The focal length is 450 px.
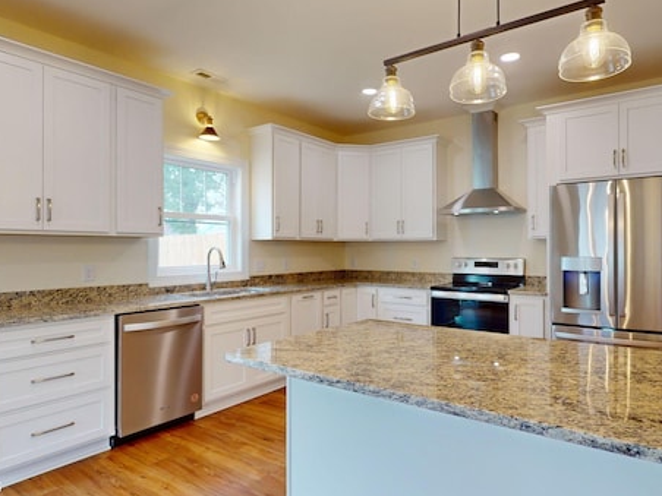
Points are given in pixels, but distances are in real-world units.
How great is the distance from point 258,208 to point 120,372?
199cm

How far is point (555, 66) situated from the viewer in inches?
133

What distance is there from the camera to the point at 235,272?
4.31 m

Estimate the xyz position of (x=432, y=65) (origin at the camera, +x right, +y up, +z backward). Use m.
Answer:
(0.78, 1.40, -3.42)

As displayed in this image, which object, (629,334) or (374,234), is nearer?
(629,334)

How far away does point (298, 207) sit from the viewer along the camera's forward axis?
15.0 ft

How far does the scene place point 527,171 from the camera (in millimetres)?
4019

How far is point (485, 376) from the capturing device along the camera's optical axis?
124cm

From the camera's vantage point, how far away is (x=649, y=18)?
2.64m

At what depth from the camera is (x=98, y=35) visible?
121 inches

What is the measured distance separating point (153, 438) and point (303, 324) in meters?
1.58

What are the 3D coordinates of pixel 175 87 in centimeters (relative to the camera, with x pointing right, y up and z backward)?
(-127, 133, -380)

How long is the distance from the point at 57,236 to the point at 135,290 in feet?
2.21

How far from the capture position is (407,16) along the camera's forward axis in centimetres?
271

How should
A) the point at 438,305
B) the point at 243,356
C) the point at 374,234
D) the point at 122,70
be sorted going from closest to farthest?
the point at 243,356 → the point at 122,70 → the point at 438,305 → the point at 374,234

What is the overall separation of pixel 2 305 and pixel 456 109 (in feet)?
13.2

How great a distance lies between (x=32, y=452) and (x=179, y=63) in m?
2.73

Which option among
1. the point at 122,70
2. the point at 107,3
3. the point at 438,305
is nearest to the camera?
the point at 107,3

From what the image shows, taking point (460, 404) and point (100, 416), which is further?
point (100, 416)

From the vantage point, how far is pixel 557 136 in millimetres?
3477

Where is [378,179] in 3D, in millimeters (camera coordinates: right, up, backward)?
(534, 758, -4956)

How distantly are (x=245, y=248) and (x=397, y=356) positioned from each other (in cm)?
310

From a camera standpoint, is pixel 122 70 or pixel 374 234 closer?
pixel 122 70
